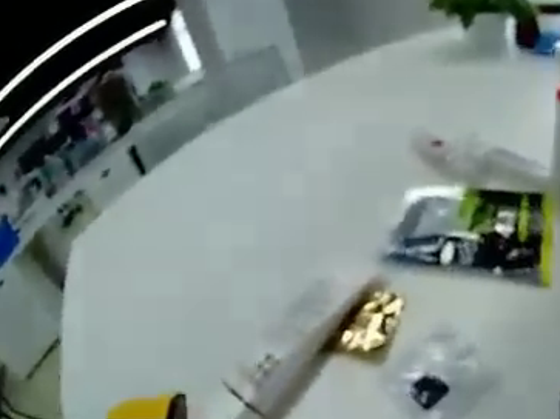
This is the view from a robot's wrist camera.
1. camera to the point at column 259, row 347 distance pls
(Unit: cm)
approx. 23.5 cm
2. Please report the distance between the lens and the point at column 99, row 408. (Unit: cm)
approx. 29.4 cm
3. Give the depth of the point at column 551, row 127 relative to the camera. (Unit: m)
approx. 0.342 m
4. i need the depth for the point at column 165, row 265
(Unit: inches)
approx. 18.1 in
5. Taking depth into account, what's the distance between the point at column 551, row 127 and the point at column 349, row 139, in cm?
approx. 32.4 cm
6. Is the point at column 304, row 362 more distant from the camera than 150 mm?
yes
